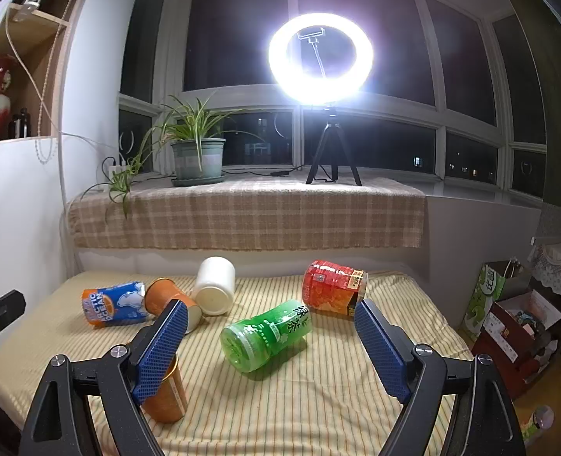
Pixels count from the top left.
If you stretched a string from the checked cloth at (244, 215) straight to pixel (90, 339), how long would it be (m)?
roughly 0.380 metres

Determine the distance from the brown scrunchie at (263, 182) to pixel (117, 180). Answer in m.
I can't see the brown scrunchie here.

